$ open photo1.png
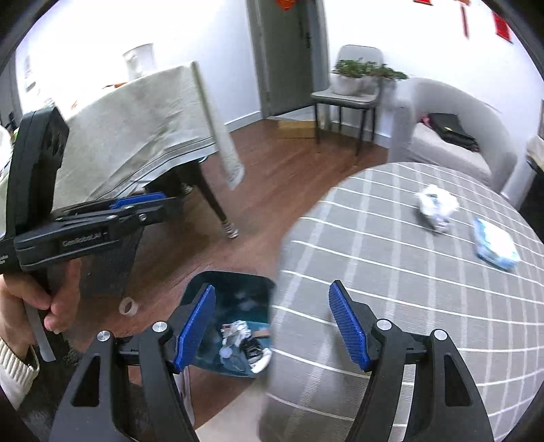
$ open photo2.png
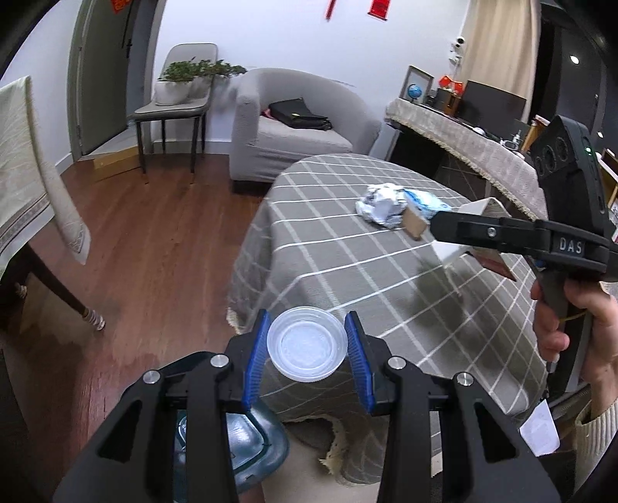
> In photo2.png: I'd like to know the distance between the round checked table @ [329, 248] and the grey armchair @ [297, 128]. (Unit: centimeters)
110.4
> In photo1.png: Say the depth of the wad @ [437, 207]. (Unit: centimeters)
16.6
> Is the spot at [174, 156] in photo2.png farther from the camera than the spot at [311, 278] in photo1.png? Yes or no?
Yes.
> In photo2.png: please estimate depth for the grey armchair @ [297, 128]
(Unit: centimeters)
109.7
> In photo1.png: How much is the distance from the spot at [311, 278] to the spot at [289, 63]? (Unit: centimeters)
270.0
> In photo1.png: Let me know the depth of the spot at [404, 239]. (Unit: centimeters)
18.1
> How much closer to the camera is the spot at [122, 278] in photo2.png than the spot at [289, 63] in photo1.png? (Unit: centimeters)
125.9
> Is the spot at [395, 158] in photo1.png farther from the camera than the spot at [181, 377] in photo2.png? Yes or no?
Yes.
